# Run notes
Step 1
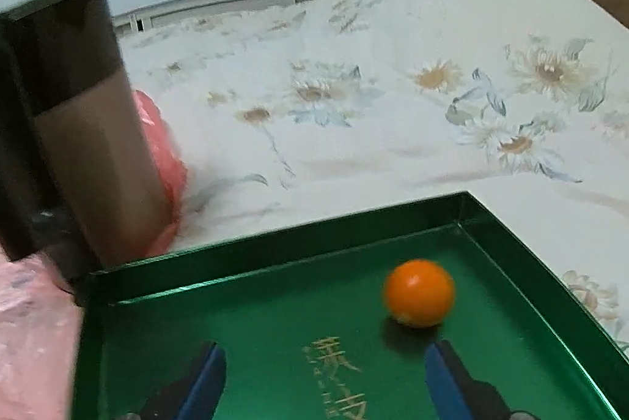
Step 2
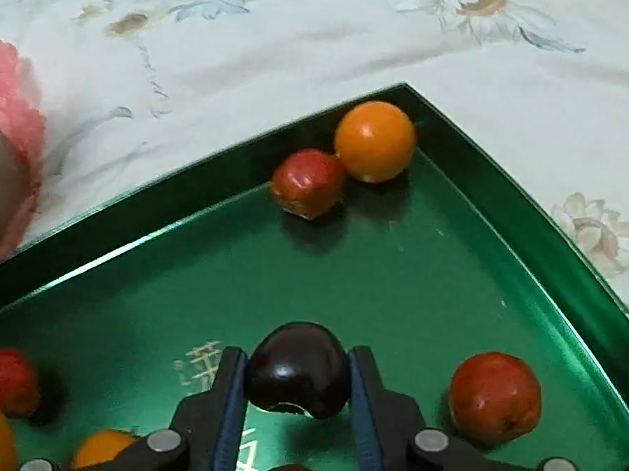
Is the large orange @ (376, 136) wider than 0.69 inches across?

yes

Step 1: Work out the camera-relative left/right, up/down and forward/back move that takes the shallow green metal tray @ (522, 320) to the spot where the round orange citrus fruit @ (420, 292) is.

left by 3.1 inches, then up by 0.9 inches, then back by 0.8 inches

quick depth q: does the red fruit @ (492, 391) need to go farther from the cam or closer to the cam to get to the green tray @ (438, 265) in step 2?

farther

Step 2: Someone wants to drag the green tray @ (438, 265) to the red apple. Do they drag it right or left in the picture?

left

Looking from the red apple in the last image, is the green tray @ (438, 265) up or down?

up

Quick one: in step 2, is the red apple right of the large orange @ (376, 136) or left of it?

left

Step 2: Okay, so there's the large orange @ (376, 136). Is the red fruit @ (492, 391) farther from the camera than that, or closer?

closer

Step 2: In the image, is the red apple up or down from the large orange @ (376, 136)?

down

